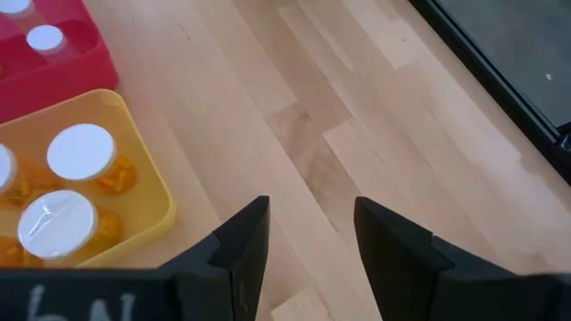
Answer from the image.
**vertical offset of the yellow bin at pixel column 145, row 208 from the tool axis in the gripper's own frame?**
Down: 82 millimeters.

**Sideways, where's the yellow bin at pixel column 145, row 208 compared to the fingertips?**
Left: 141 millimeters.

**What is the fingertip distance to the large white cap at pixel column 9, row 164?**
223 millimeters.

